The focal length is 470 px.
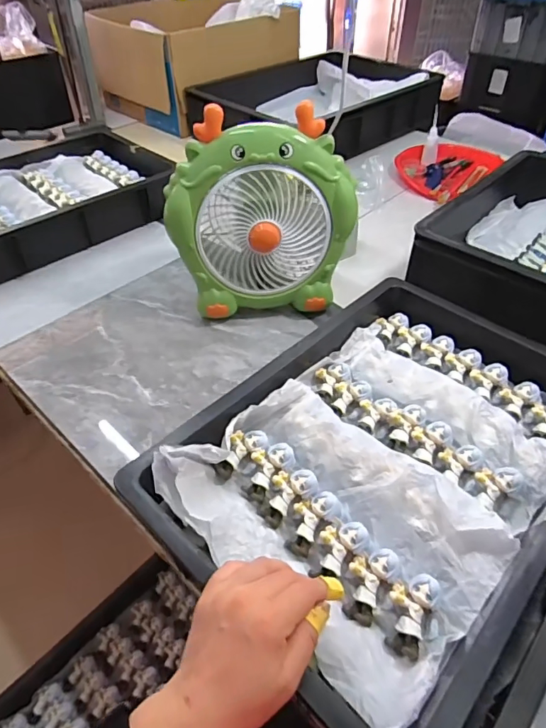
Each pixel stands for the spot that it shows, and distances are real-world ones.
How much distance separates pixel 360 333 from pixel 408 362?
0.232 feet

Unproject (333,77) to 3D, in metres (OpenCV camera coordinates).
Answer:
(0.168, -0.795, 1.287)

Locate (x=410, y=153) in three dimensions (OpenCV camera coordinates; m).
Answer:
(0.312, -0.481, 1.062)

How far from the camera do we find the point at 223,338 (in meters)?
0.695

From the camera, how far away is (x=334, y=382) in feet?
1.838

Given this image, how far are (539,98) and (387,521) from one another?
6.674ft

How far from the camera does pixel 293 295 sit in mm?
700

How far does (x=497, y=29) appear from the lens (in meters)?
1.849

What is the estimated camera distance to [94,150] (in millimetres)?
1038

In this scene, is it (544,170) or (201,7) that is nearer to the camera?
(544,170)

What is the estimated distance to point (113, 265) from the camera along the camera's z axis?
82.8 centimetres

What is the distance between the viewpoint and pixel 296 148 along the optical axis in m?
0.581

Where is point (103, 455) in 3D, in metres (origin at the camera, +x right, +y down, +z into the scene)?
(-0.198, 0.107, 0.549)

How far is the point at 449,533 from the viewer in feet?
1.375

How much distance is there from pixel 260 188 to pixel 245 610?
0.496 metres

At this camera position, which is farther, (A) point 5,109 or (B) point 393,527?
(A) point 5,109

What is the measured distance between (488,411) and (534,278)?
20.1 centimetres

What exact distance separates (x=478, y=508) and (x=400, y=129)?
41.52 inches

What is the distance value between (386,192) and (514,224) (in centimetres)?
27.2

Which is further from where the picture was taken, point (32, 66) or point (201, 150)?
point (32, 66)

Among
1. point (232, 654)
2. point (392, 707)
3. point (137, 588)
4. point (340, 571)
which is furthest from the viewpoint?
point (137, 588)

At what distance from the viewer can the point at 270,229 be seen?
624mm

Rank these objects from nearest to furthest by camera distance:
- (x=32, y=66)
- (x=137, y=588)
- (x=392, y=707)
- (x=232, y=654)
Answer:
(x=232, y=654), (x=392, y=707), (x=137, y=588), (x=32, y=66)
